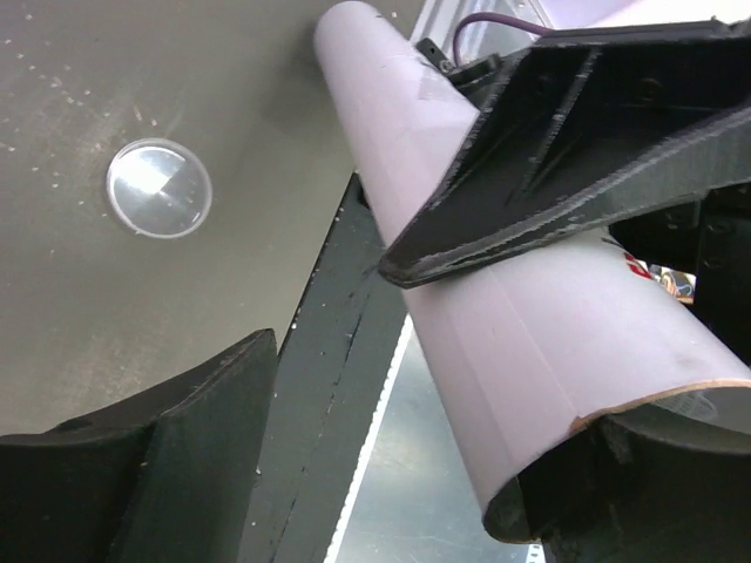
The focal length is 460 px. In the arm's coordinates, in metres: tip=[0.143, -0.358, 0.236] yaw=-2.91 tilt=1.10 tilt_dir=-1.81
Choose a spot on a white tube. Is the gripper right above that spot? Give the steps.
White tube: at (541, 340)
Where the gripper would land: (384, 341)
Offset right in the image ≈ -0.011 m, after correcting for the viewing angle (in raw pixels, the point is right of the landing spot)
Offset up in the image ≈ 0.005 m
Image right, in the arm's axes = (cos(yaw), sin(yaw)) = (cos(-2.91), sin(-2.91)) = (-0.973, -0.230)
Image up, in the arm's axes = (-sin(yaw), cos(yaw)) = (0.230, -0.973)
Move = offset right × image right + offset up × image up = -0.011 × (-0.973, -0.230) + 0.005 × (0.230, -0.973) = (0.012, -0.002) m
New position = tip + move = (0.143, -0.358) + (0.012, -0.002) = (0.155, -0.360) m
Distance to move = √(0.012² + (-0.002)²) = 0.012 m
Lined up (within 0.02 m)? 0.012 < 0.02, so yes
